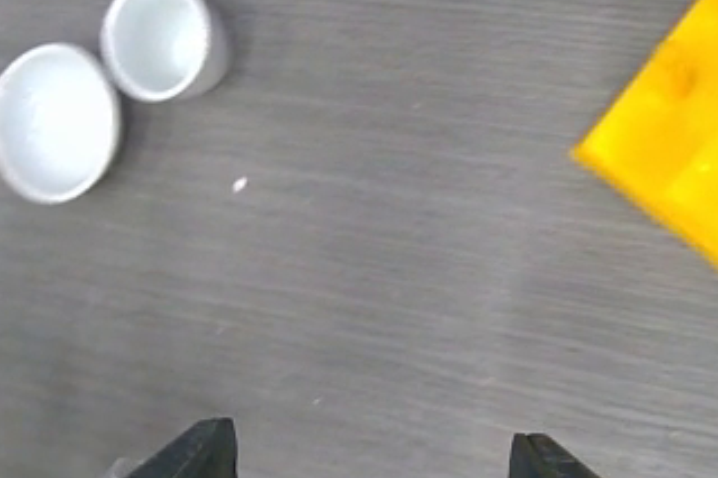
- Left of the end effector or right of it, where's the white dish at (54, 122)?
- left
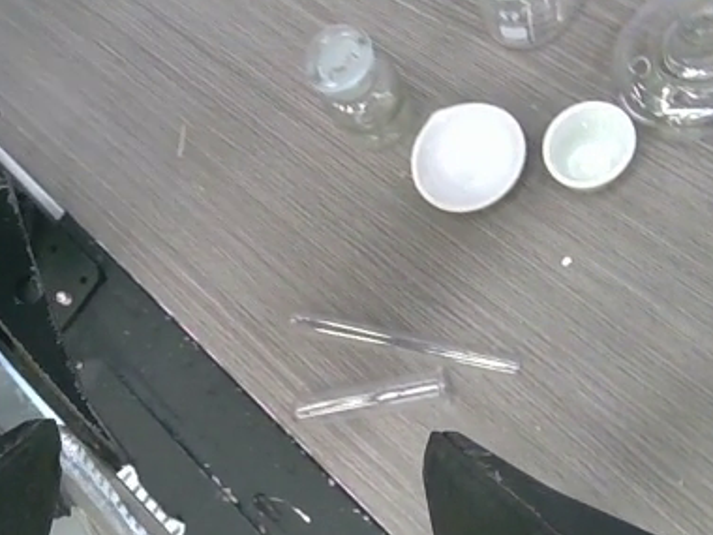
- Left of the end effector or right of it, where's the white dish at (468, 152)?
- right
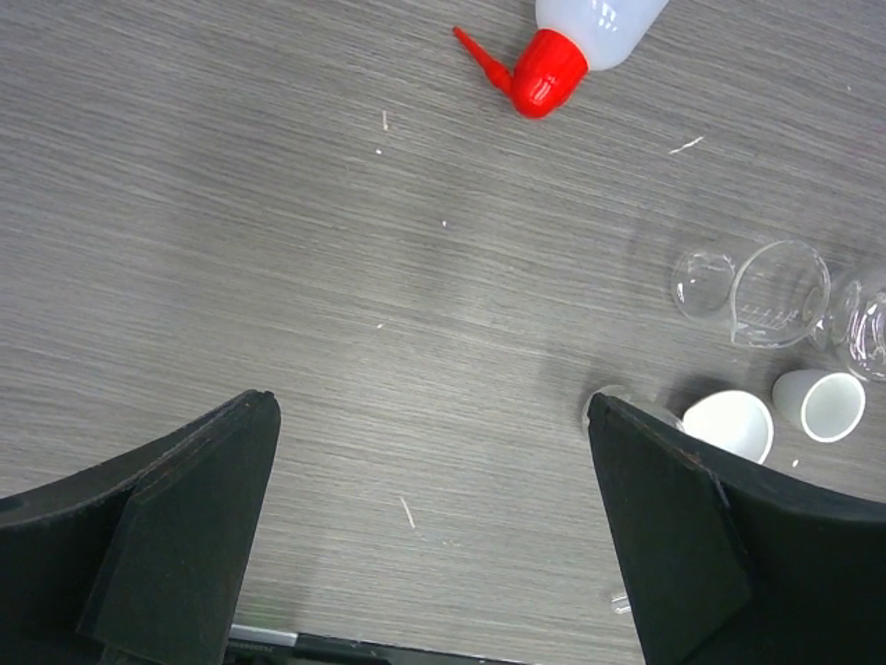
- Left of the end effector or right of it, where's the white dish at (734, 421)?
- right
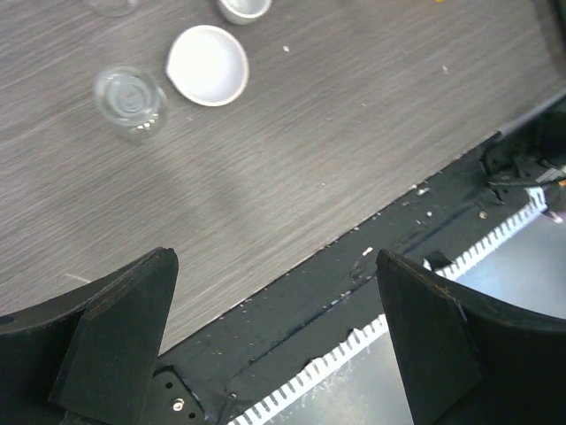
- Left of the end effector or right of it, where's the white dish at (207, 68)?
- left
